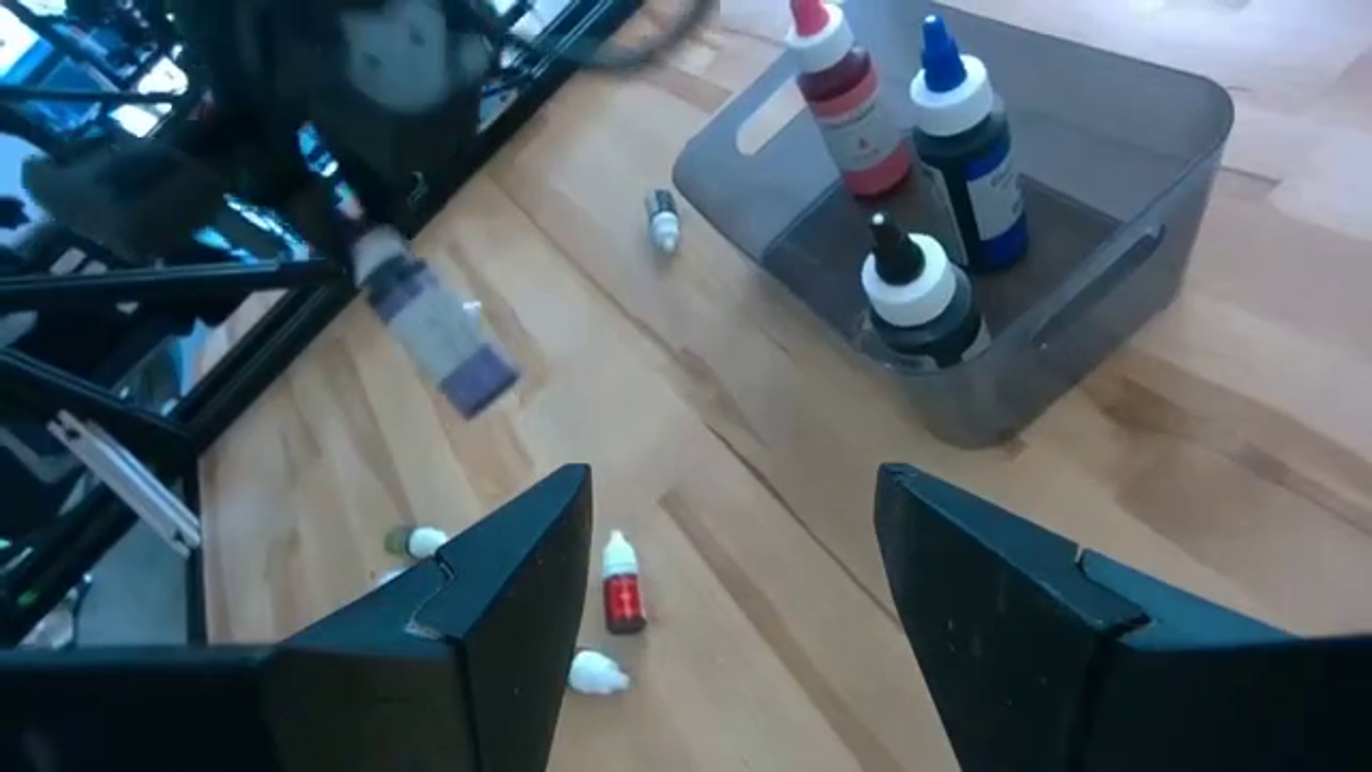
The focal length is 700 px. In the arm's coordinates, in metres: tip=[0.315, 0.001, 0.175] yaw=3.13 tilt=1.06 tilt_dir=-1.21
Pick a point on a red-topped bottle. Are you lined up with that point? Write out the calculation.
Red-topped bottle: pixel (865, 138)
Going straight down, the gripper lands at: (1009, 692)
Gap right in the image: about 0.001 m
Gap up in the image: about 0.243 m
Image right, in the arm's axes = (cos(yaw), sin(yaw)) = (cos(3.13), sin(3.13)) = (-1.000, 0.012)
Image up, in the arm's axes = (-sin(yaw), cos(yaw)) = (-0.012, -1.000)
Move = gap right * image right + gap up * image up = 0.001 * (-1.000, 0.012) + 0.243 * (-0.012, -1.000) = (-0.004, -0.243) m
Target = tip + move = (0.315, 0.001) + (-0.004, -0.243) = (0.311, -0.242) m
Distance to move = sqrt((-0.004)^2 + (-0.243)^2) = 0.243 m
Lined up (within 0.02 m)? 0.243 >= 0.02, so no
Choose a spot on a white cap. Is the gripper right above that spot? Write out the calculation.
White cap: pixel (907, 303)
Going straight down, the gripper lands at: (1009, 692)
Gap right in the image: about 0.013 m, after correcting for the viewing angle (in raw pixels, the point is left of the landing spot)
Gap up in the image: about 0.098 m
Image right, in the arm's axes = (cos(yaw), sin(yaw)) = (cos(3.13), sin(3.13)) = (-1.000, 0.012)
Image up, in the arm's axes = (-sin(yaw), cos(yaw)) = (-0.012, -1.000)
Move = gap right * image right + gap up * image up = 0.013 * (-1.000, 0.012) + 0.098 * (-0.012, -1.000) = (-0.014, -0.098) m
Target = tip + move = (0.315, 0.001) + (-0.014, -0.098) = (0.301, -0.097) m
Distance to move = sqrt((-0.014)^2 + (-0.098)^2) = 0.099 m
Lined up (within 0.02 m)? 0.099 >= 0.02, so no
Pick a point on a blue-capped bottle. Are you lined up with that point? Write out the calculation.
Blue-capped bottle: pixel (970, 172)
Going straight down, the gripper lands at: (1009, 692)
Gap right in the image: about 0.041 m, after correcting for the viewing angle (in raw pixels, the point is left of the landing spot)
Gap up in the image: about 0.168 m
Image right, in the arm's axes = (cos(yaw), sin(yaw)) = (cos(3.13), sin(3.13)) = (-1.000, 0.012)
Image up, in the arm's axes = (-sin(yaw), cos(yaw)) = (-0.012, -1.000)
Move = gap right * image right + gap up * image up = 0.041 * (-1.000, 0.012) + 0.168 * (-0.012, -1.000) = (-0.043, -0.168) m
Target = tip + move = (0.315, 0.001) + (-0.043, -0.168) = (0.272, -0.167) m
Distance to move = sqrt((-0.043)^2 + (-0.168)^2) = 0.173 m
Lined up (within 0.02 m)? 0.173 >= 0.02, so no
